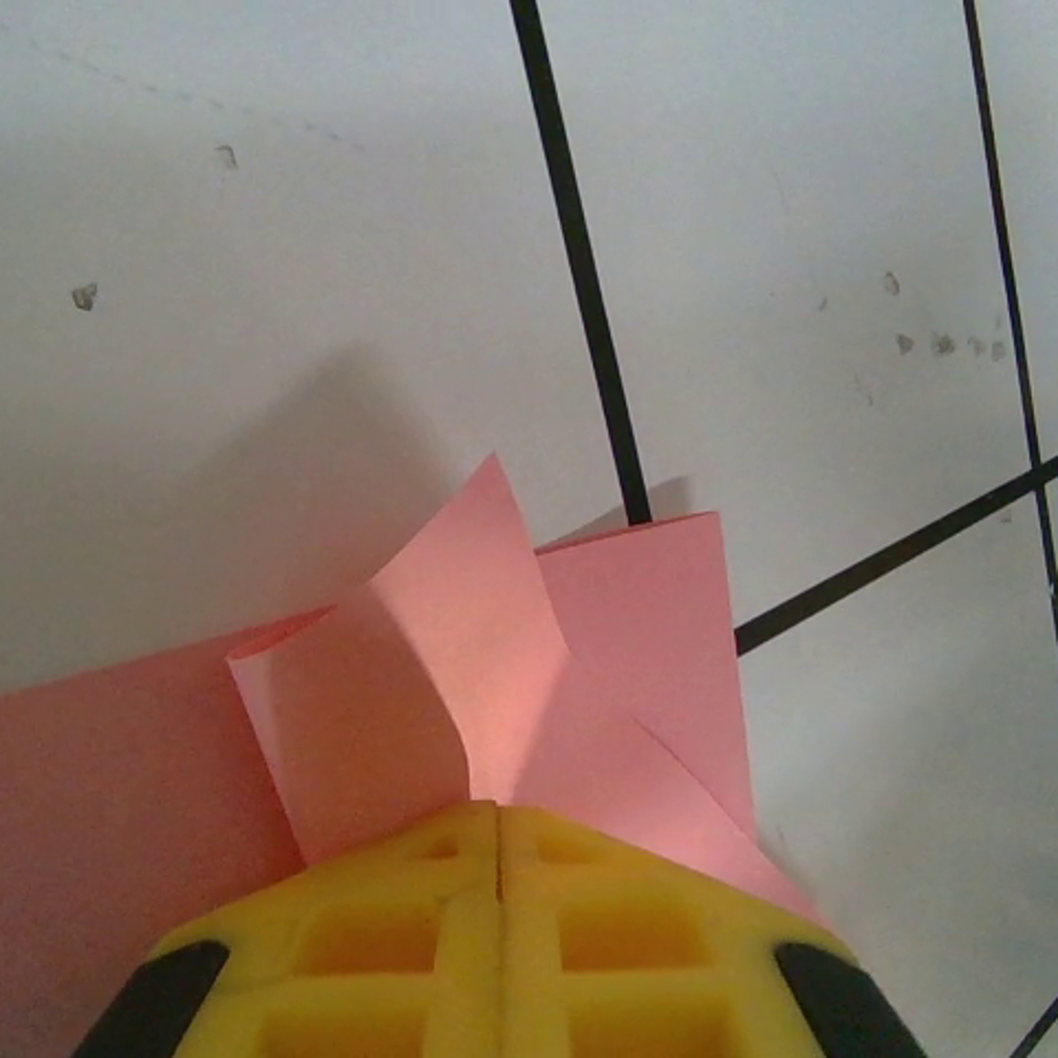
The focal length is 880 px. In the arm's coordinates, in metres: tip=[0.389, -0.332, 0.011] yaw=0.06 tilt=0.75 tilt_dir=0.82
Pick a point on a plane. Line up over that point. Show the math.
Plane: at (459, 640)
Going straight down, the gripper lands at: (476, 846)
Error right in the image ≈ -0.005 m
Error up in the image ≈ 0.023 m
Image right, in the arm's axes = (cos(yaw), sin(yaw)) = (cos(0.06), sin(0.06)) = (0.998, 0.060)
Image up, in the arm's axes = (-sin(yaw), cos(yaw)) = (-0.060, 0.998)
Move = error right × image right + error up × image up = -0.005 × (0.998, 0.060) + 0.023 × (-0.060, 0.998) = (-0.006, 0.023) m
Goal = tip + move = (0.389, -0.332) + (-0.006, 0.023) = (0.383, -0.309) m
Distance to move = √((-0.006)² + 0.023²) = 0.024 m
Lined up already (within 0.02 m)? 0.024 ≥ 0.02, so no
